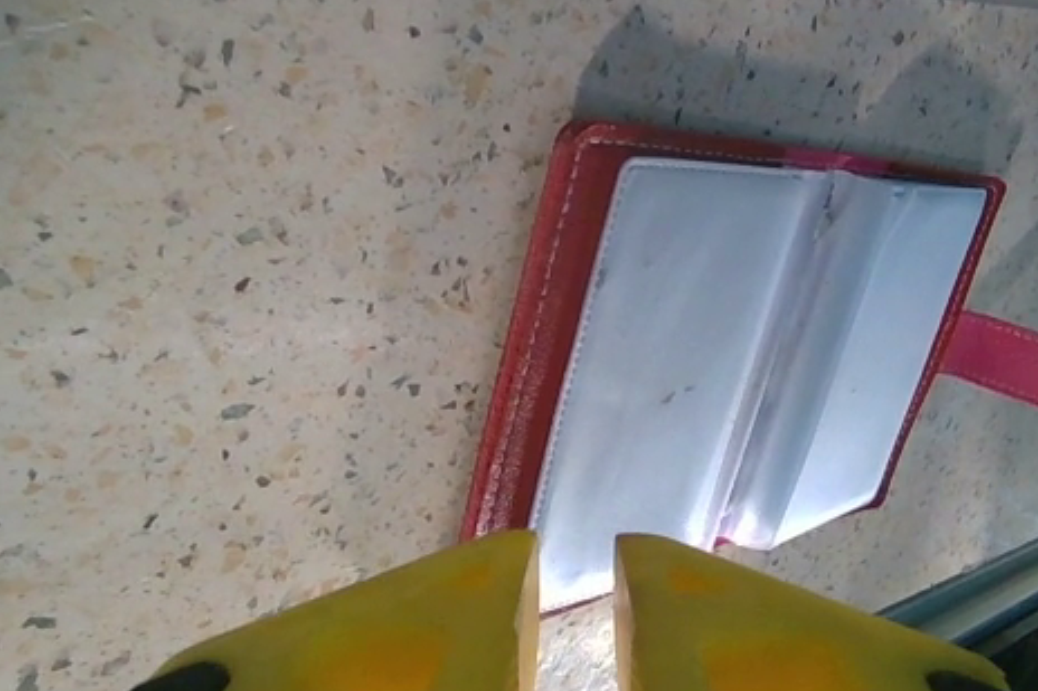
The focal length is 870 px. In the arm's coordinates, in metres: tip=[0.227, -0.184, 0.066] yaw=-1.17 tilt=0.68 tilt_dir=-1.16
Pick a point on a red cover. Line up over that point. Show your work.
Red cover: pixel (1003, 358)
Going straight down, the gripper lands at: (342, 351)
Error right in the image: about 0.192 m
Error up in the image: about -0.070 m
Image right, in the arm's axes = (cos(yaw), sin(yaw)) = (cos(-1.17), sin(-1.17)) = (0.390, -0.921)
Image up, in the arm's axes = (-sin(yaw), cos(yaw)) = (0.921, 0.390)
Move = error right * image right + error up * image up = 0.192 * (0.390, -0.921) + (-0.070) * (0.921, 0.390) = (0.010, -0.204) m
New position = tip + move = (0.227, -0.184) + (0.010, -0.204) = (0.237, -0.388) m
Length of the move = sqrt(0.010^2 + (-0.204)^2) = 0.204 m
Lined up before moving (within 0.02 m)? 0.204 >= 0.02, so no
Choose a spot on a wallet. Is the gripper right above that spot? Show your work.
Wallet: pixel (739, 316)
Going straight down, the gripper lands at: (342, 351)
Error right in the image: about 0.079 m
Error up in the image: about -0.018 m, ignoring height (the point only appears above the landing spot because of the viewpoint)
Image right, in the arm's axes = (cos(yaw), sin(yaw)) = (cos(-1.17), sin(-1.17)) = (0.390, -0.921)
Image up, in the arm's axes = (-sin(yaw), cos(yaw)) = (0.921, 0.390)
Move = error right * image right + error up * image up = 0.079 * (0.390, -0.921) + (-0.018) * (0.921, 0.390) = (0.014, -0.080) m
New position = tip + move = (0.227, -0.184) + (0.014, -0.080) = (0.241, -0.264) m
Length of the move = sqrt(0.014^2 + (-0.080)^2) = 0.081 m
Lined up (within 0.02 m)? 0.081 >= 0.02, so no
